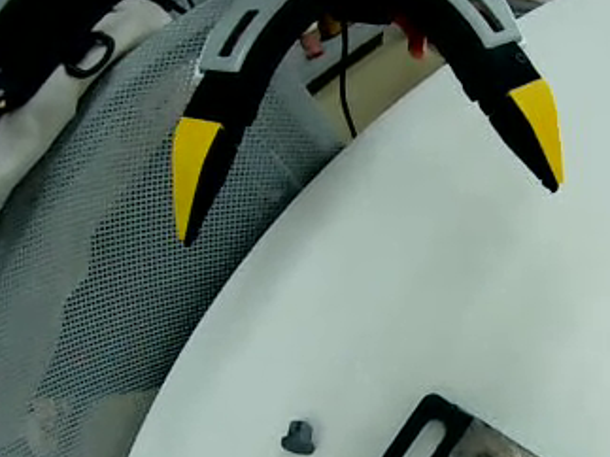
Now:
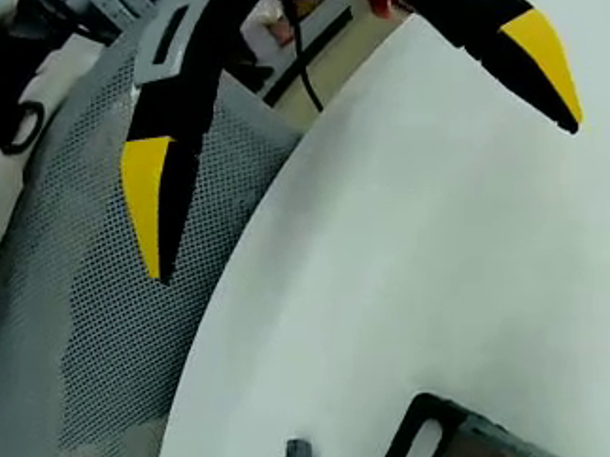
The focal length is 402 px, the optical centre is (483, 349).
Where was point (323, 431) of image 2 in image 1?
[324, 419]
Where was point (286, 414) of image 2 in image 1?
[286, 399]
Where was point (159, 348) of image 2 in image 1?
[162, 317]
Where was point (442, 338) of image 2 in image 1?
[453, 348]
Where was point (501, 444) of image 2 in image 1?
[508, 440]
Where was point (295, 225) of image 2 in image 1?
[324, 225]
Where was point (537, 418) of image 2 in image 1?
[531, 429]
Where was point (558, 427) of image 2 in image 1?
[549, 439]
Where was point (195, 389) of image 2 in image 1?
[195, 363]
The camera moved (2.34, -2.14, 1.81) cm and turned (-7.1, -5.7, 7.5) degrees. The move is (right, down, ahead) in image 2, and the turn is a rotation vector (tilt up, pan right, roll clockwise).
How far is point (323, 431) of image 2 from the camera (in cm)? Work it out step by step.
Same point in image 1: (324, 419)
Lens distortion: too large to triangulate
Depth by eye ≈ 19.7 cm
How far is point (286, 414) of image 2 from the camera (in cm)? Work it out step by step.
Same point in image 1: (286, 399)
Lens distortion: too large to triangulate
Depth by eye ≈ 20.1 cm
